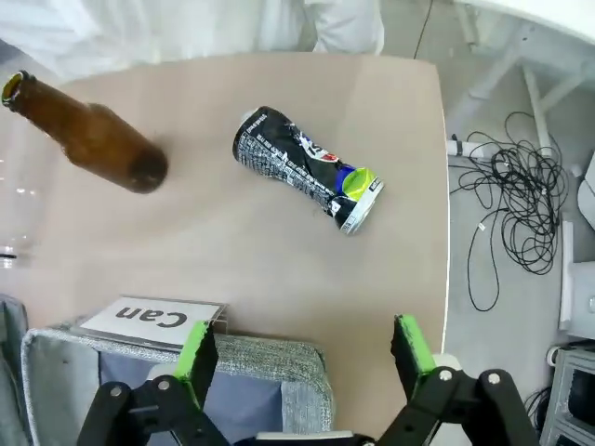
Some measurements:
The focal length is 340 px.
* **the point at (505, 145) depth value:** 110.2 centimeters
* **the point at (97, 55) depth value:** 32.8 centimeters
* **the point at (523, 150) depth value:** 109.3 centimeters
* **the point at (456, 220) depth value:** 107.8 centimeters
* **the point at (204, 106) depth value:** 33.2 centimeters
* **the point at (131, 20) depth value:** 28.8 centimeters
